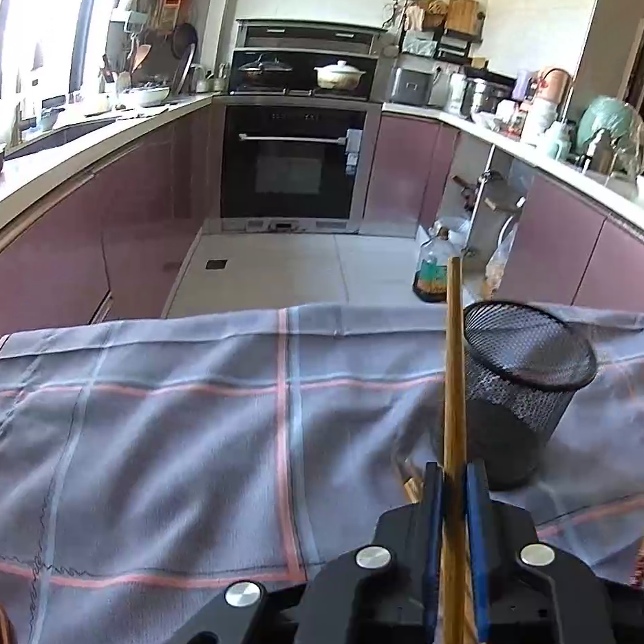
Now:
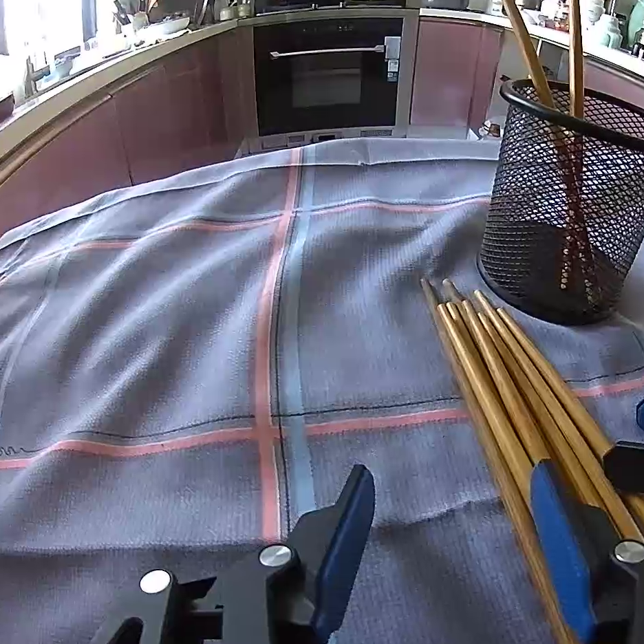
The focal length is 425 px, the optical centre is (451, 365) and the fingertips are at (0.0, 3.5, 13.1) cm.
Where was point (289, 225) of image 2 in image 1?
[285, 398]
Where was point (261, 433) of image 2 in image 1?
[293, 576]
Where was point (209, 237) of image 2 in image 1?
[219, 401]
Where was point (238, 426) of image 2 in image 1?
[276, 572]
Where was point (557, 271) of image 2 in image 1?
[491, 446]
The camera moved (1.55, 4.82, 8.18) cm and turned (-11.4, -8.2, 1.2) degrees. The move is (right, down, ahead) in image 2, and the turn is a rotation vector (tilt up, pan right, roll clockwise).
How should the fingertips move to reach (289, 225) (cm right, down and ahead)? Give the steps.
Match in image 1: (285, 398)
Lens distortion: too large to triangulate
Depth ≈ 22.3 cm
Right of the camera ≈ -9.4 cm
Down from the camera ≈ -8.1 cm
Offset = (right, down, depth) - fingertips = (-9.4, -8.1, 22.3) - (0.0, 3.5, 13.1) = (-9.4, -11.6, 9.2) cm
Would closing now pinch that exact spot? no
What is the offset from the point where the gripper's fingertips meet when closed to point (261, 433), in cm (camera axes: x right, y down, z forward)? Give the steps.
Match in image 1: (293, 576)
Lens distortion: too large to triangulate
Depth ≈ 14.0 cm
Right of the camera ≈ -6.8 cm
Down from the camera ≈ 2.4 cm
Offset = (right, down, depth) - fingertips = (-6.8, 2.4, 14.0) - (0.0, 3.5, 13.1) = (-6.8, -1.1, 0.9) cm
Would closing now pinch that exact spot? no
